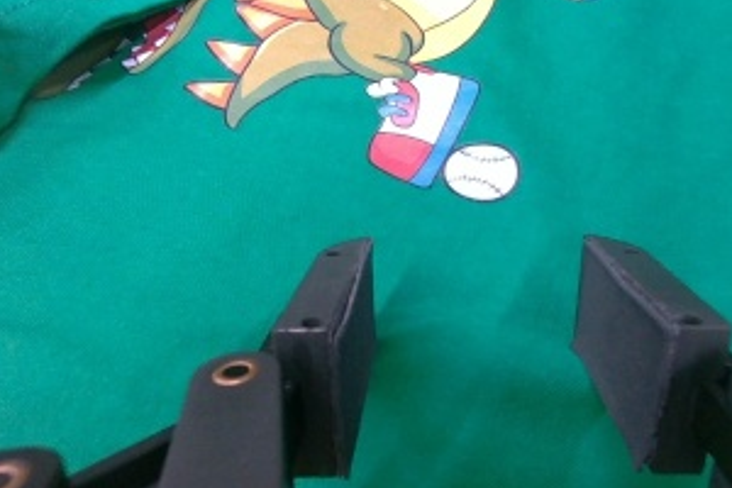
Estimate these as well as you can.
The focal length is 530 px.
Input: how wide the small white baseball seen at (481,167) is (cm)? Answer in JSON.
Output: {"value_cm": 1.8}
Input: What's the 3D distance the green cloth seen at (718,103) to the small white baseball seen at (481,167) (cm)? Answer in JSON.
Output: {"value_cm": 7.3}
